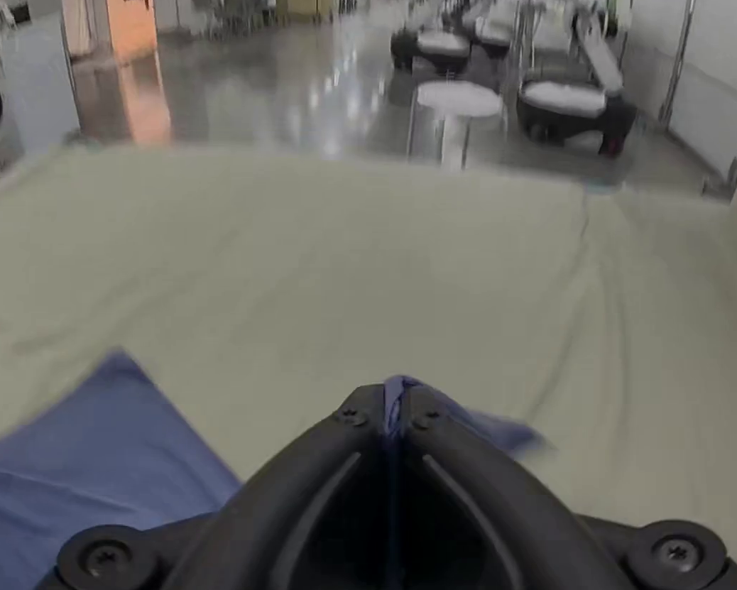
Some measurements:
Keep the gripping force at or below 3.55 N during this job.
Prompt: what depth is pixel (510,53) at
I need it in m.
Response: around 3.968m

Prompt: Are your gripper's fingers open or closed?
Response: Closed on some fabric

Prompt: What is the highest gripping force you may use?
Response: The highest gripping force I may use is 3.55 N.

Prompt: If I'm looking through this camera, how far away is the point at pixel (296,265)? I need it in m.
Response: around 0.566m

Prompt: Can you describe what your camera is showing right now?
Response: My dark gripper is in the foreground, above a surface covered with pale, slightly wrinkled cloth, with blue fabric at the gripper and to its left. Beyond the covered surface is a large indoor space with a shiny floor, a round white-topped stool and some black and white equipment.

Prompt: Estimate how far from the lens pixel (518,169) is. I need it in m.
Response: around 1.907m

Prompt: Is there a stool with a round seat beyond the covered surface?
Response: Yes, there is a stool with a round white seat beyond it.

